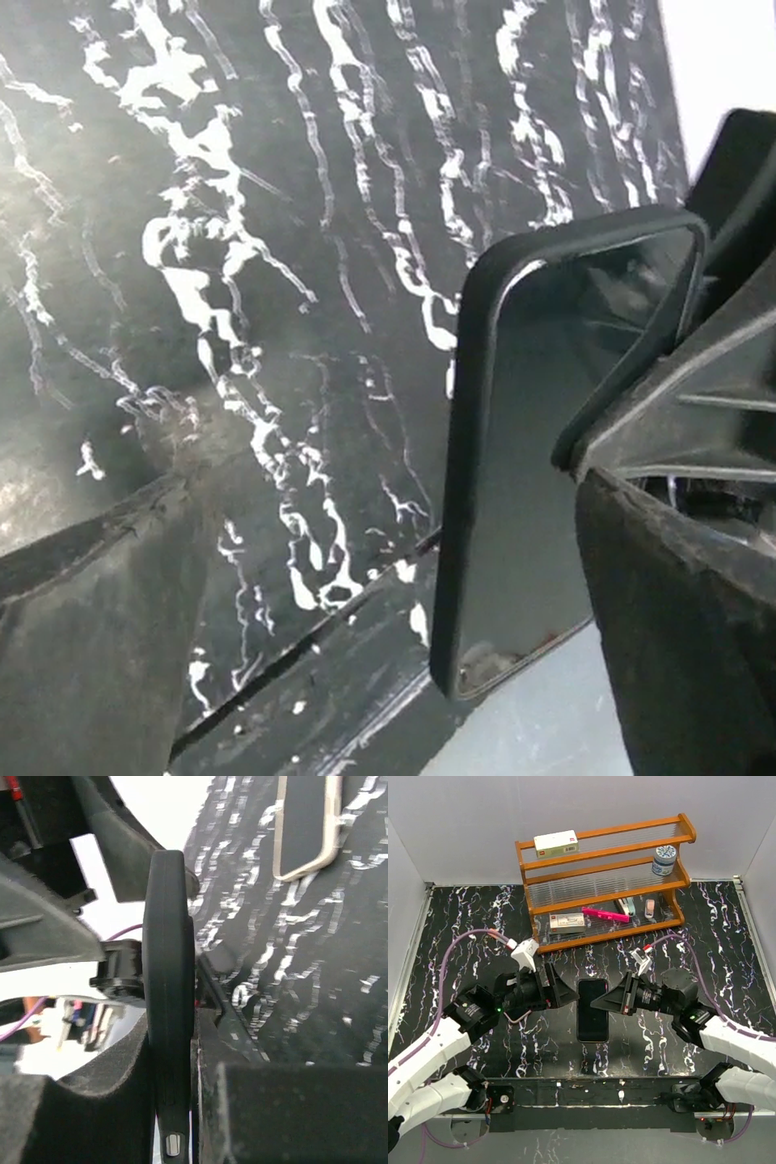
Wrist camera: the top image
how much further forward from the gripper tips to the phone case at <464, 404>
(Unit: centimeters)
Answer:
About 1.9 cm along the axis.
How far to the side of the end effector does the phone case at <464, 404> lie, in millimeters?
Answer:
16 mm right, approximately.
